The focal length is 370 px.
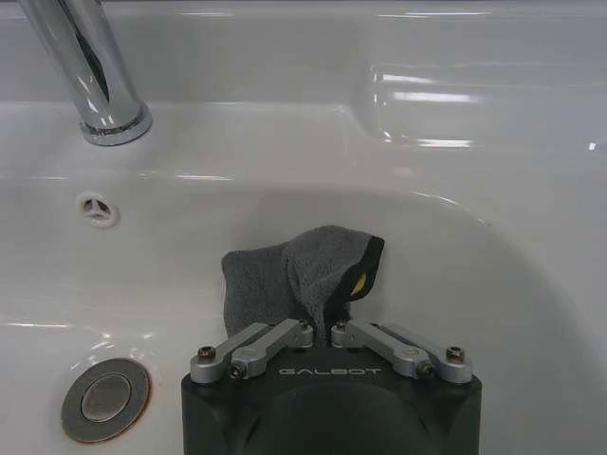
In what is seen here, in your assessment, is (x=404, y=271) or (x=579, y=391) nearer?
(x=579, y=391)

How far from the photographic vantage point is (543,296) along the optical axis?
0.187 m

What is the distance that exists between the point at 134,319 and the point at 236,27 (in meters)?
0.232

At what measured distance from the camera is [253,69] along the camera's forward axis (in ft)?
0.917

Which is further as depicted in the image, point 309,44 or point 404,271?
point 309,44

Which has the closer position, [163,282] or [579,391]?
[579,391]

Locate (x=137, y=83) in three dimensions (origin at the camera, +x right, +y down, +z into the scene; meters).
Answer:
(-0.127, -0.115, 0.288)

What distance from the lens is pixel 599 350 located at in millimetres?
152

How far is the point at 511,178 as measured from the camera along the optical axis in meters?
0.230

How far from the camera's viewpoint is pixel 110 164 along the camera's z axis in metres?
0.251

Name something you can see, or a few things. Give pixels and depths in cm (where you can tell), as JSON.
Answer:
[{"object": "tap", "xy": [86, 71], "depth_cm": 23.3}, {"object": "drain", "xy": [105, 399], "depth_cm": 26.1}, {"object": "bunched dark grey towel", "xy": [299, 275]}]

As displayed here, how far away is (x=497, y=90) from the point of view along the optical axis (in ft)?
0.859

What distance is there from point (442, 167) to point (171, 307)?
0.221 metres

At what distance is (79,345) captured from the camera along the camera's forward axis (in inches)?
11.06

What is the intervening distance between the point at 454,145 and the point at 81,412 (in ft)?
1.037

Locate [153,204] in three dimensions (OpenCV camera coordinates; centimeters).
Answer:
(-9.9, -1.8, 25.1)

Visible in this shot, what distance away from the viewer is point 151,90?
291 mm

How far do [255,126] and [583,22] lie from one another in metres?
0.239
